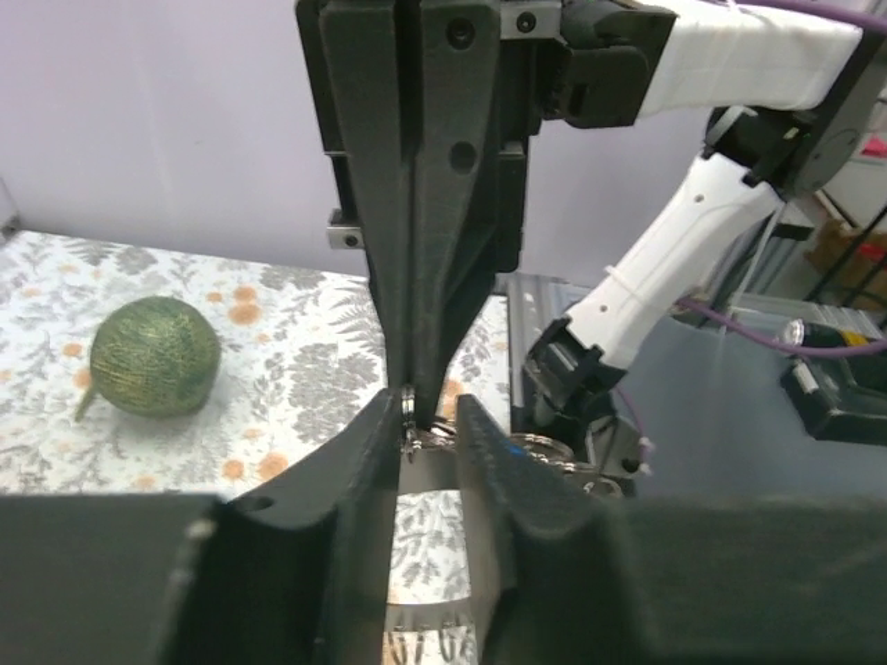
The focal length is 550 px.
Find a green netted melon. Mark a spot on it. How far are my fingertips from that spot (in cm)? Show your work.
Where the fingertips would meet: at (427, 403), depth: about 14.9 cm
Green netted melon: at (155, 352), depth: about 49.7 cm
Forward = object depth - fingertip depth = 49.7 - 14.9 = 34.8 cm
Right of the fingertips: about -25.3 cm
Down from the fingertips: about -0.4 cm
Distance = sqrt(forward^2 + right^2 + down^2) = sqrt(34.8^2 + (-25.3)^2 + (-0.4)^2) = 43.0 cm
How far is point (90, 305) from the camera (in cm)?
68.3
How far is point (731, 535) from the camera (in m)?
0.03
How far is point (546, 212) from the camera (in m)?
0.76
